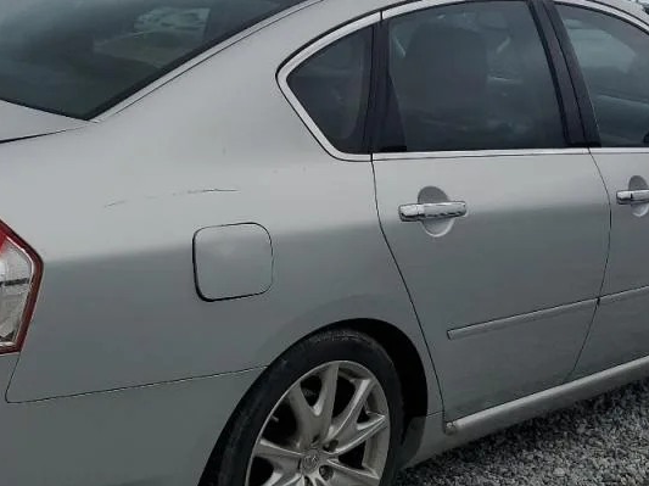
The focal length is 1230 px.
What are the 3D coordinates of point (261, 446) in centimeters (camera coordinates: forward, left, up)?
(287, 15, -48)

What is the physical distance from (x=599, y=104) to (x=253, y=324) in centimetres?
174

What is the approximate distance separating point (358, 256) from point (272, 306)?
1.00ft

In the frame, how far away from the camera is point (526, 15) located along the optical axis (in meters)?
3.81

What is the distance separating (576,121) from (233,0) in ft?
3.99

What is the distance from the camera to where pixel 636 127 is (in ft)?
13.5

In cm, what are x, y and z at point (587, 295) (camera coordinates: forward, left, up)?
(380, -79, -16)

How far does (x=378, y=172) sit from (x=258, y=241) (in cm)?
50

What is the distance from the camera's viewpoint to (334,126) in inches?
120

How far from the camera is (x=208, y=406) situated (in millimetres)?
2672

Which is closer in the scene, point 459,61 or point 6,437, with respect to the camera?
point 6,437

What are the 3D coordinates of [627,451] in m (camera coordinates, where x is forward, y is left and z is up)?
(4.29, -1.04, -0.72)

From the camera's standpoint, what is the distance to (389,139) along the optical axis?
10.4 ft

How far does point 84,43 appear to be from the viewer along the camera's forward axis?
3.04 metres

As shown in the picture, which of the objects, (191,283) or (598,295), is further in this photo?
(598,295)

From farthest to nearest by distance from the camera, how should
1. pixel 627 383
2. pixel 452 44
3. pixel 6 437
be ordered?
pixel 627 383 → pixel 452 44 → pixel 6 437

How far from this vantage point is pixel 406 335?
10.3 feet

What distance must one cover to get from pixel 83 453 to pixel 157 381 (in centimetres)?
21

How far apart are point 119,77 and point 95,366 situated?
0.74 meters

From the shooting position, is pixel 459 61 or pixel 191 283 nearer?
pixel 191 283

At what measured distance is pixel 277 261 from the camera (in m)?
2.73

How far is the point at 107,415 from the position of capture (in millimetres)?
2493

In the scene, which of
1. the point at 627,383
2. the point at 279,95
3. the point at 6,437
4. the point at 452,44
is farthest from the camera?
the point at 627,383
